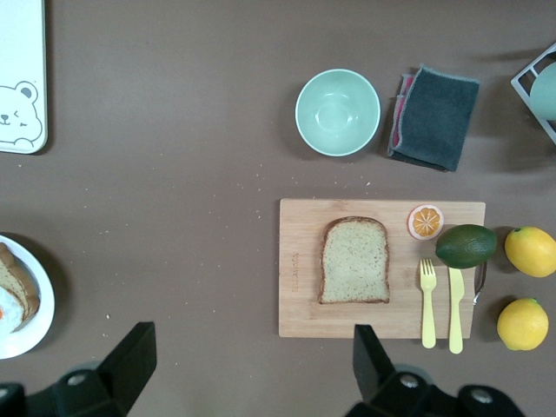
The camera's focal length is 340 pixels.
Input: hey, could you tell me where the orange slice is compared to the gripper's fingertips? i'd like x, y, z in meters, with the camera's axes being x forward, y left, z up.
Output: (0.369, -0.243, 0.041)
